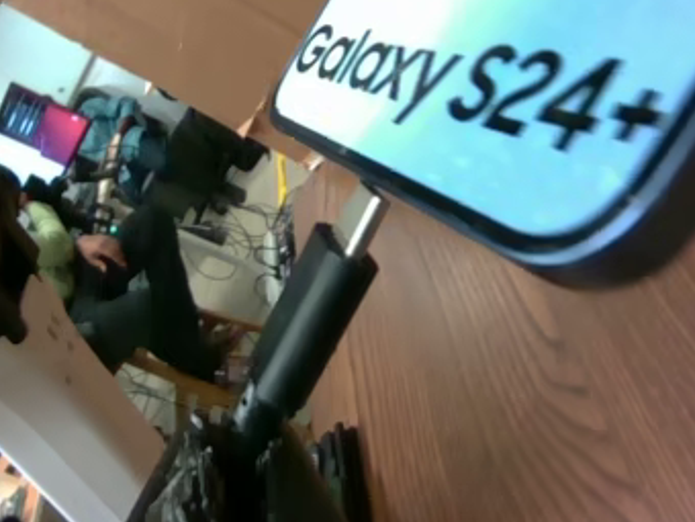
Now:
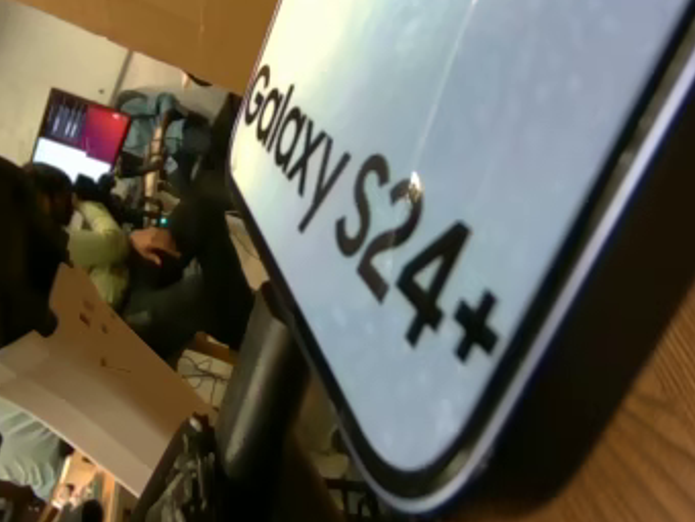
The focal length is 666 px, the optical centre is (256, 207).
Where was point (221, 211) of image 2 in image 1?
[174, 225]
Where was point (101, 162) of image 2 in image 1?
[55, 163]
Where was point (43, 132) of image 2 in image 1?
out of view
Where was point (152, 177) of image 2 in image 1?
[106, 183]
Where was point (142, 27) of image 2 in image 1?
[117, 35]
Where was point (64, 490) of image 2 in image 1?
out of view
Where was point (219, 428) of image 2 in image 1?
on the gripper
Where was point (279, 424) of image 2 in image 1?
on the gripper
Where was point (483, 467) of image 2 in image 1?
on the gripper
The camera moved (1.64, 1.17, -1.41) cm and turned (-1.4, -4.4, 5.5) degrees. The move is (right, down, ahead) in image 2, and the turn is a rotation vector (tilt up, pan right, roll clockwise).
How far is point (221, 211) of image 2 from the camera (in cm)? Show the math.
Match in image 1: (174, 225)
Lens distortion: small
Without the rotation = (174, 225) rotated by (1.4, 4.4, -5.5) degrees = (227, 214)
Disparity in x = 227 − 221 = 6 px, too small to triangulate
Estimated depth ≈ 212.5 cm
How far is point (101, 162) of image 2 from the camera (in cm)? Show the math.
Match in image 1: (55, 163)
Lens distortion: small
Without the rotation = (55, 163) rotated by (1.4, 4.4, -5.5) degrees = (105, 164)
Disparity in x = 105 − 101 = 4 px, too small to triangulate
Estimated depth ≈ 250.7 cm
